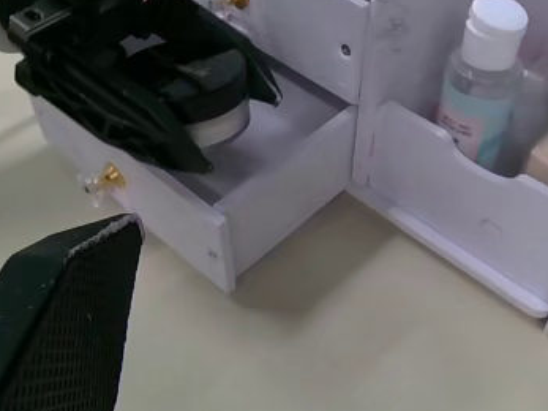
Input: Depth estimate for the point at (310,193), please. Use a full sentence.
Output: The estimated depth of the point at (310,193) from the camera is 29.6 cm.
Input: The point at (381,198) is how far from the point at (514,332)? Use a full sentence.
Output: The estimated distance from the point at (381,198) to the point at (514,332) is 8.9 cm.
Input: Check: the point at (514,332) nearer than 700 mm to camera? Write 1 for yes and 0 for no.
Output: 1
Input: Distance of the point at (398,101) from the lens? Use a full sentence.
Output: The z-distance from the camera to the point at (398,101) is 29.3 cm.
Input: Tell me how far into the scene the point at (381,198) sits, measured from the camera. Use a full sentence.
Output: The camera sees the point at (381,198) at a depth of 31.7 cm.
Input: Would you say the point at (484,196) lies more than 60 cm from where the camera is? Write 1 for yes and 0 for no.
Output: 0
